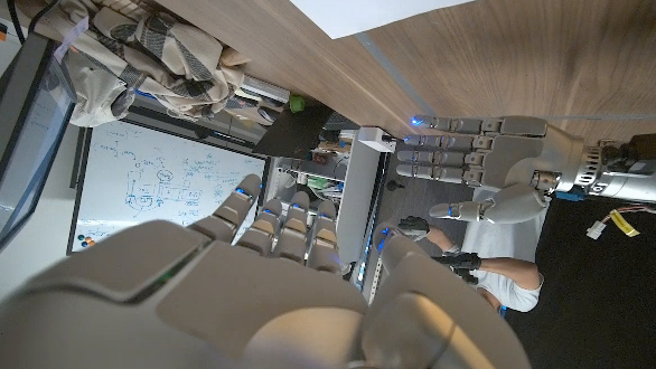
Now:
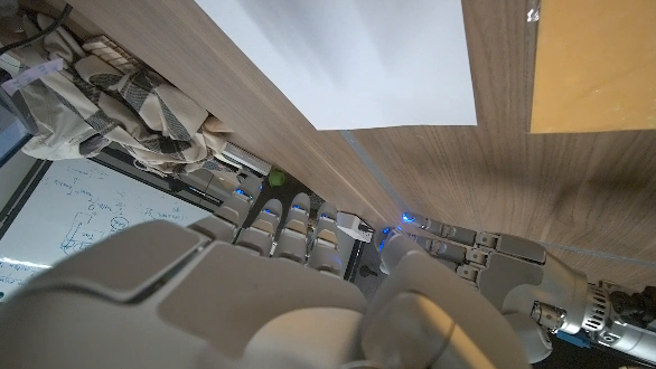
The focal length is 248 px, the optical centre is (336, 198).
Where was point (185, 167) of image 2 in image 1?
[211, 108]
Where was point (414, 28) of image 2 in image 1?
out of view
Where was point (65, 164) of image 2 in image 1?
[103, 129]
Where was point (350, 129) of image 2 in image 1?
[365, 30]
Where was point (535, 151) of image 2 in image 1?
[553, 12]
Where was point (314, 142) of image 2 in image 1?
[330, 54]
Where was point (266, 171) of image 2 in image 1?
[286, 98]
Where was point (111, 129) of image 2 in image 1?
[142, 81]
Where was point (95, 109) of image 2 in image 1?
[124, 63]
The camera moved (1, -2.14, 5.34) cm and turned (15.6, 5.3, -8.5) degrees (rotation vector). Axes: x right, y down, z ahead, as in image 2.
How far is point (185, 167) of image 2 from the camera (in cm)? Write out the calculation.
In image 1: (211, 108)
Lens distortion: small, but non-square pixels can throw off triangulation
Depth by eye ≈ 71.7 cm
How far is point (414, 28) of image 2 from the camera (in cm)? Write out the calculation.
In image 1: out of view, so can't triangulate
Depth by eye ≈ 18.3 cm
